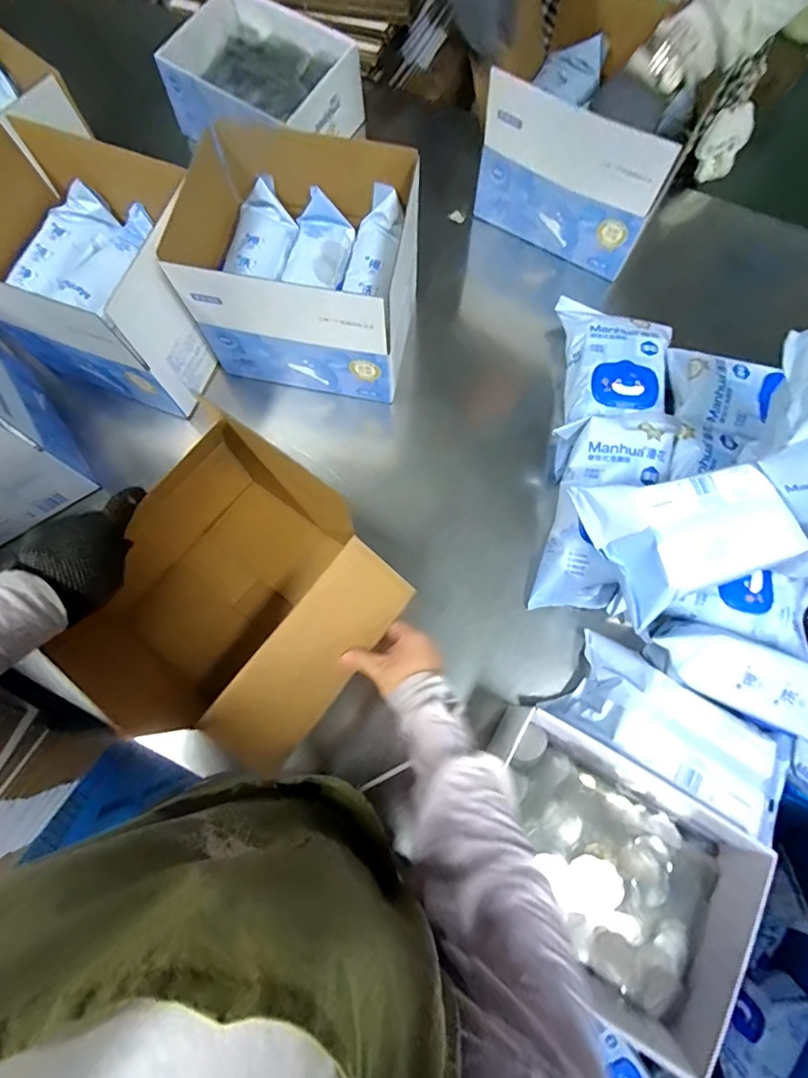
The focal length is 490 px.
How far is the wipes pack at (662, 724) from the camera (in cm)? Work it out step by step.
Opposite edges: (545, 702), (771, 839)
Real size: about 28.4 cm
Size in pixels = sqrt((771 - 545)^2 + (839 - 702)^2) = 264 px
Distance = focal length * real size / size in pixels = 490 * 28.4 / 264 = 52.7 cm
